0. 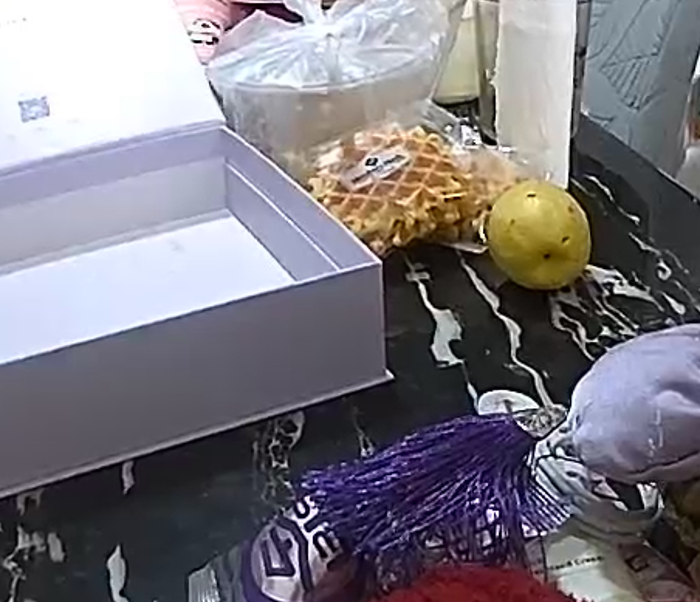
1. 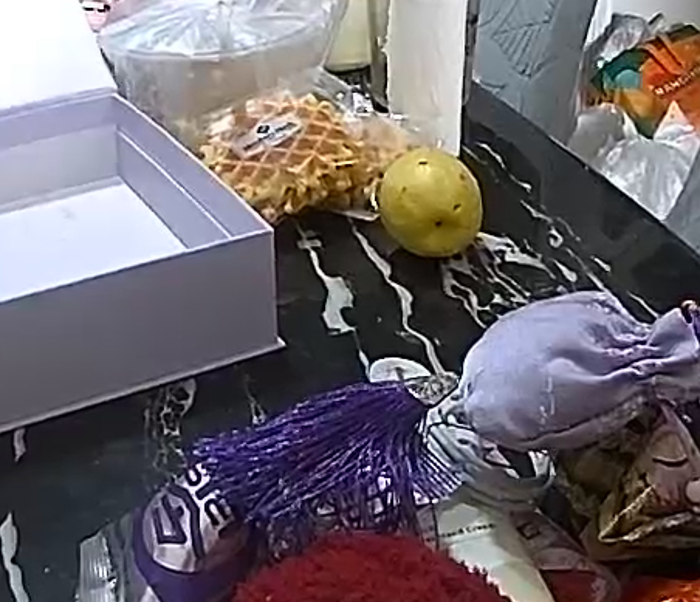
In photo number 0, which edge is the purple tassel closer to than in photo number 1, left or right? right
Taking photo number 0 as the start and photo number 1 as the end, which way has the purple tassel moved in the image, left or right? left
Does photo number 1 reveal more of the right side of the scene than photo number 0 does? yes
